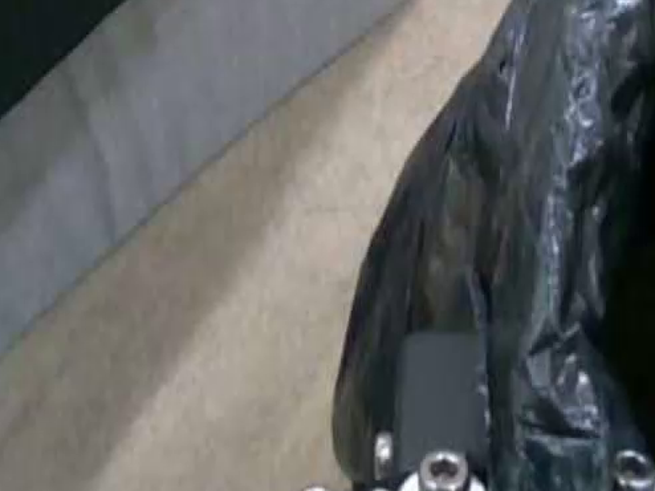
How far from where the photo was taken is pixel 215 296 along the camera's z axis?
22.68 inches

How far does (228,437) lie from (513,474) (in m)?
0.439

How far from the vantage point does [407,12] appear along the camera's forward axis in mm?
783

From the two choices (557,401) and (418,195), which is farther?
(418,195)

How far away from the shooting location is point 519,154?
10.9 centimetres

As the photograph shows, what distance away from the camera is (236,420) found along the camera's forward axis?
0.513m

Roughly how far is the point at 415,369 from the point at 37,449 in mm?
473

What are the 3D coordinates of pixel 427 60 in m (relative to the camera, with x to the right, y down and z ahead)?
(0.115, -0.155, 0.736)

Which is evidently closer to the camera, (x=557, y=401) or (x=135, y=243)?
(x=557, y=401)

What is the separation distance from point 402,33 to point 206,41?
0.869 feet

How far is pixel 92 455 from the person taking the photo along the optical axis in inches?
19.88

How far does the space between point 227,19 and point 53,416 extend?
0.280 metres

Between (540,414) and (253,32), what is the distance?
56.8 cm

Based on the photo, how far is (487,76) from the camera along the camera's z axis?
0.129 m

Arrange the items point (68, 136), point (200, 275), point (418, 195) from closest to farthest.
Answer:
point (418, 195) → point (68, 136) → point (200, 275)

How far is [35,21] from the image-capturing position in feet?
1.282

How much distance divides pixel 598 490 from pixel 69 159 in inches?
19.82

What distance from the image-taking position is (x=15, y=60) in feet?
1.287

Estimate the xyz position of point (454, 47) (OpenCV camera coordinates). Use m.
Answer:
(0.148, -0.171, 0.749)

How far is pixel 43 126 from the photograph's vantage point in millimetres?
497

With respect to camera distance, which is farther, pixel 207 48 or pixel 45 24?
pixel 207 48

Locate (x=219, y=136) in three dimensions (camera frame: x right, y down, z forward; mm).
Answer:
(-98, -76, 648)

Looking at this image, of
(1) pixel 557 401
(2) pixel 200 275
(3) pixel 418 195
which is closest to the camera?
(1) pixel 557 401
